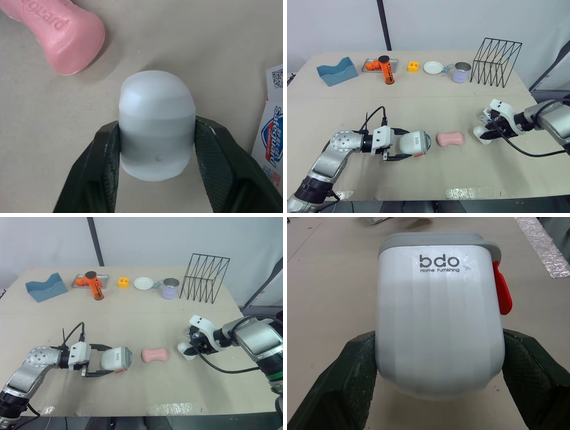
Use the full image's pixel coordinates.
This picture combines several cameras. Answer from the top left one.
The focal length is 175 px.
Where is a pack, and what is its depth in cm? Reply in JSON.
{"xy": [273, 120], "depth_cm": 9.9}
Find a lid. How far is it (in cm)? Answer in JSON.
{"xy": [157, 110], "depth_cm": 8.3}
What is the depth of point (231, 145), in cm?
6.7
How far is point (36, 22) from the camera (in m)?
0.106
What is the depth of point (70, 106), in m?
0.128
